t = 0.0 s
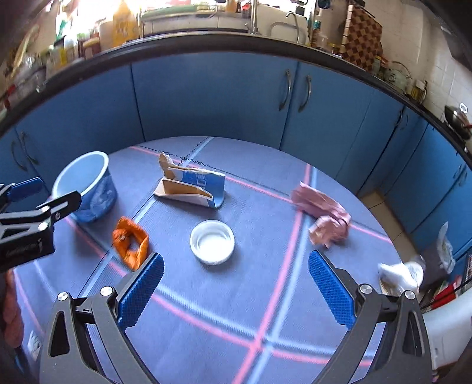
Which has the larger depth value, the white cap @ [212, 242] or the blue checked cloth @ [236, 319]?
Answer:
The white cap is the farther one.
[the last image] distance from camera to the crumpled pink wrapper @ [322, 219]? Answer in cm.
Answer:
Somewhere near 17.1cm.
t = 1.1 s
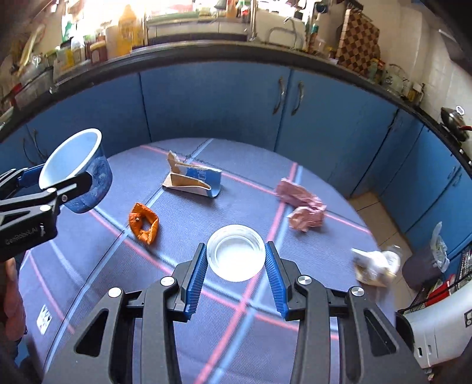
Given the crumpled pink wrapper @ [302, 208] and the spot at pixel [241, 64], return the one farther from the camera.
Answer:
I'd go with the spot at pixel [241, 64].
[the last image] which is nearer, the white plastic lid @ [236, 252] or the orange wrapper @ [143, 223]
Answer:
I'd say the white plastic lid.
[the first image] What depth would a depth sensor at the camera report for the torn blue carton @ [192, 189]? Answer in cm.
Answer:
It's roughly 18.3cm from the lens.
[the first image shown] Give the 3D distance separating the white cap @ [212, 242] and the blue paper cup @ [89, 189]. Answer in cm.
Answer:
13.9cm
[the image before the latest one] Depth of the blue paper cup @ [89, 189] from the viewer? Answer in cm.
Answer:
The blue paper cup @ [89, 189] sits about 13.8cm away.
